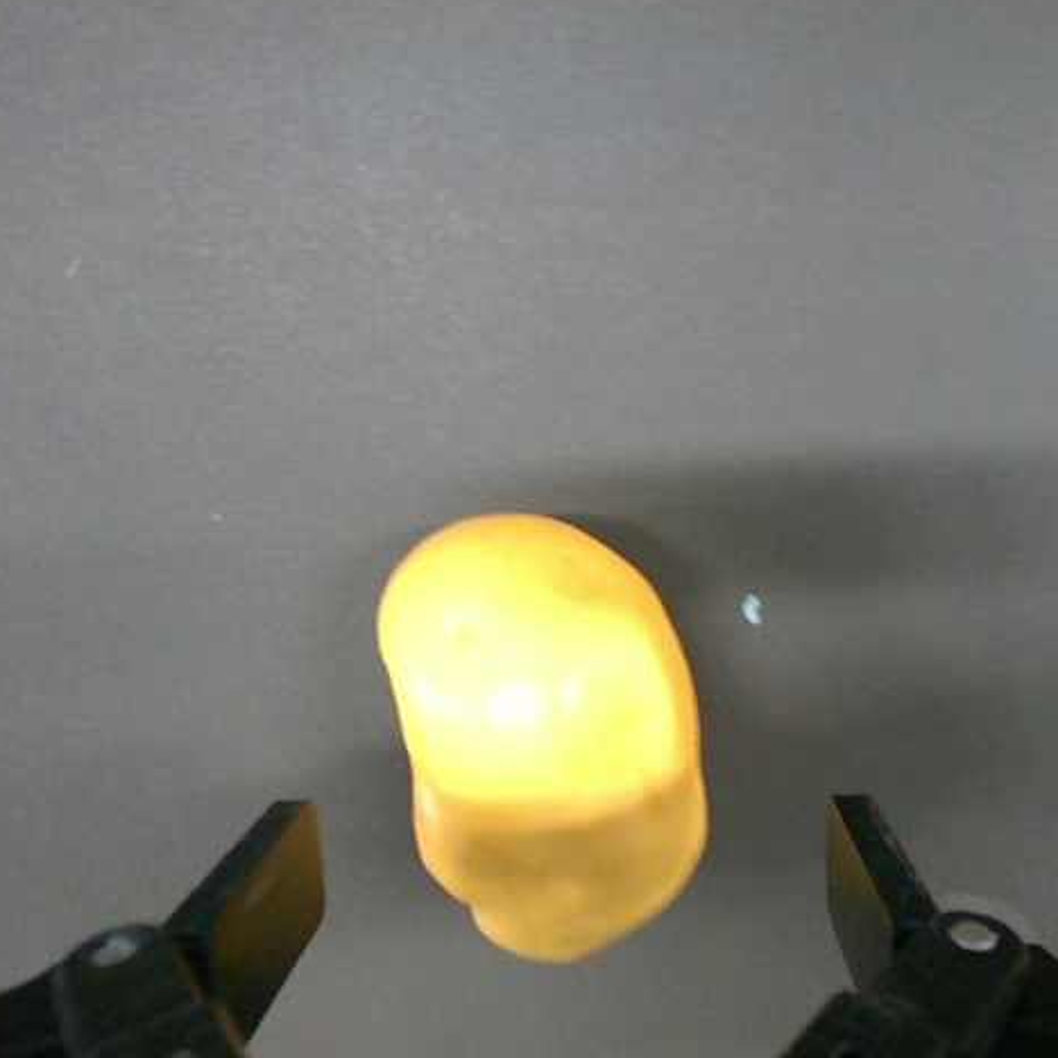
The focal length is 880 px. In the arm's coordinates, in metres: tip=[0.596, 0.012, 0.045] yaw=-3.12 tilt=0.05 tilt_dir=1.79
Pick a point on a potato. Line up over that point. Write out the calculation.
Potato: at (544, 732)
Spot straight below the gripper: (577, 855)
Gap right in the image: about -0.004 m
Gap up in the image: about 0.026 m
Image right, in the arm's axes = (cos(yaw), sin(yaw)) = (cos(-3.12), sin(-3.12)) = (-1.000, -0.022)
Image up, in the arm's axes = (-sin(yaw), cos(yaw)) = (0.022, -1.000)
Move = gap right * image right + gap up * image up = -0.004 * (-1.000, -0.022) + 0.026 * (0.022, -1.000) = (0.005, -0.026) m
Goal = tip + move = (0.596, 0.012) + (0.005, -0.026) = (0.601, -0.014) m
Distance to move = sqrt(0.005^2 + (-0.026)^2) = 0.026 m
Lined up already (within 0.02 m)? 0.026 >= 0.02, so no
